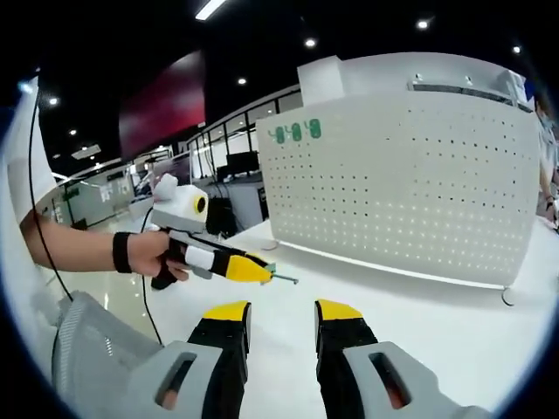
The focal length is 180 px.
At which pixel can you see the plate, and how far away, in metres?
[410,183], 0.277 metres

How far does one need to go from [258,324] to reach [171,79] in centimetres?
85.6

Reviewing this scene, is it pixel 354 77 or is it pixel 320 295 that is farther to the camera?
pixel 354 77

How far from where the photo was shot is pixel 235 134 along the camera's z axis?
15.836 ft

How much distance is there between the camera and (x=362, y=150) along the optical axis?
1.053ft

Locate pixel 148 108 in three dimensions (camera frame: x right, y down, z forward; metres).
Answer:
(-0.573, -0.461, 0.535)

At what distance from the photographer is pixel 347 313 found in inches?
3.23

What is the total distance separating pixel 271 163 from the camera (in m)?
0.489

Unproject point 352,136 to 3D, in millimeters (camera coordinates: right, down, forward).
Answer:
(138, -157, 323)

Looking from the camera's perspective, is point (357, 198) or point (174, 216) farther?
point (357, 198)

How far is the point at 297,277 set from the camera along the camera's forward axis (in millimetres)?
400

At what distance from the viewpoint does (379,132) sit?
28.4 centimetres

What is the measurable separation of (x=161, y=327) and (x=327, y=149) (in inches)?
20.10

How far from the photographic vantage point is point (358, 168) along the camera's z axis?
33.9cm

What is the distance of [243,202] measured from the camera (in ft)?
8.270

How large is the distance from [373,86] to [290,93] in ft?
6.445

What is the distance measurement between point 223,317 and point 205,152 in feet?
21.018

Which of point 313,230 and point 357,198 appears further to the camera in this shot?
point 313,230
